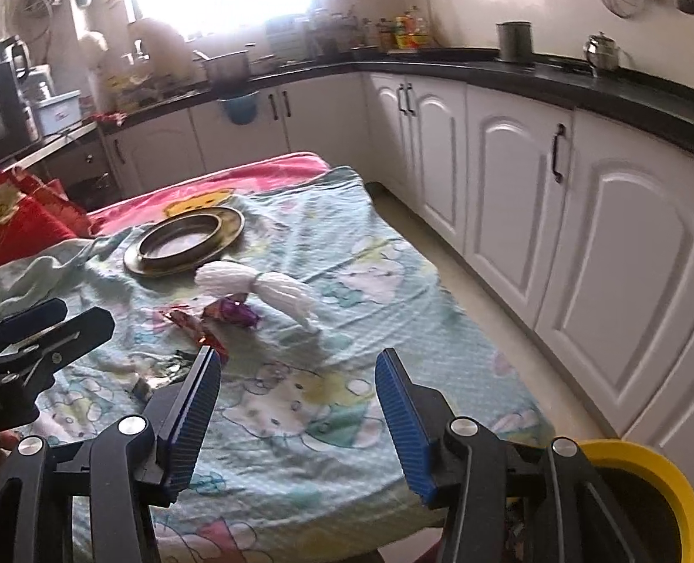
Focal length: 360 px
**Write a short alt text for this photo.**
A gripper reaches toward a cloth-covered table holding wrappers, a bundle of white strands and a round metal dish in a kitchen.

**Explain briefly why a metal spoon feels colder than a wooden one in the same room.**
Metal conducts heat away from your hand faster than wood does, so it feels colder even at the same temperature.

**How far off is the spot at (x=299, y=312) from whoever took this picture? Tell me briefly.**
The spot at (x=299, y=312) sits 31.5 cm from the camera.

**Taking 18 cm as the threshold, is the red wrapper at (x=192, y=326) beyond it from the camera?**
yep

**So how far away from us is the spot at (x=498, y=511) in this picture? Tell me briefly.**
The depth of the spot at (x=498, y=511) is 5.6 cm.

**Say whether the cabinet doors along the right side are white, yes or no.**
Yes, the cabinet doors on the right are white.

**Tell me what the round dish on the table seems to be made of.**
It seems to be made of metal.

